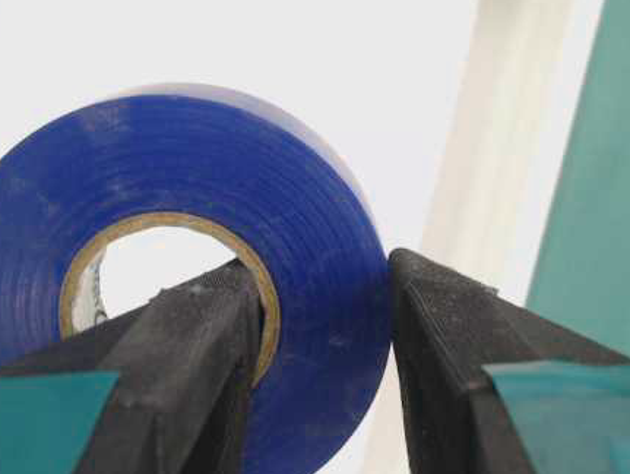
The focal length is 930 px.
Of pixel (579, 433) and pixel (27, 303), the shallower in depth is pixel (579, 433).
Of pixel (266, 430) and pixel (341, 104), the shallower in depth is pixel (266, 430).
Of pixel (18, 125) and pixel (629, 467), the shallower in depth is pixel (629, 467).
